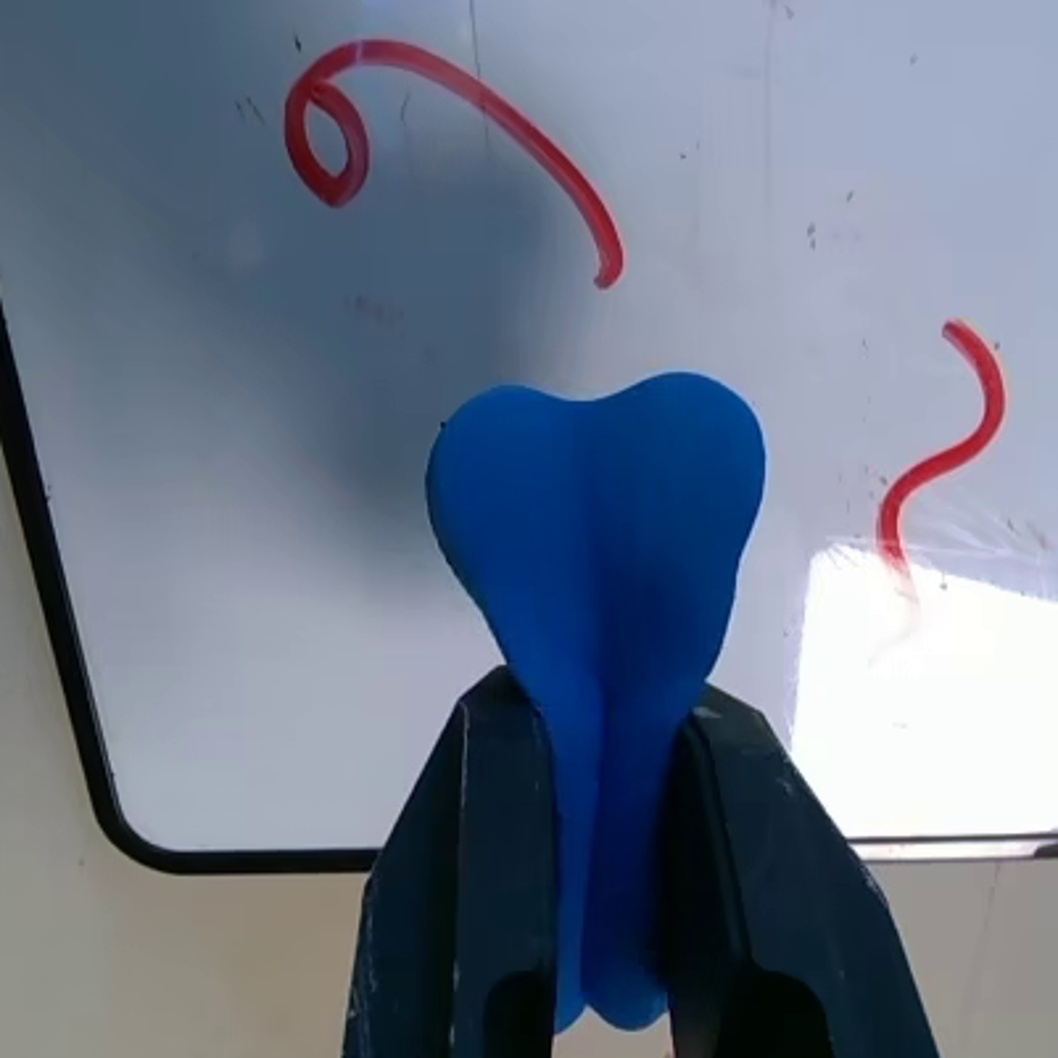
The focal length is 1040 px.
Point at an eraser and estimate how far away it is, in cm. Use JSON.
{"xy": [597, 568], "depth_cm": 10.5}
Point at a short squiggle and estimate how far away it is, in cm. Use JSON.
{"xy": [988, 415], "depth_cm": 16.6}
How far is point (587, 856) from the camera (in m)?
0.112
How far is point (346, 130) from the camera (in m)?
0.149
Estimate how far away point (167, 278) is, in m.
0.156
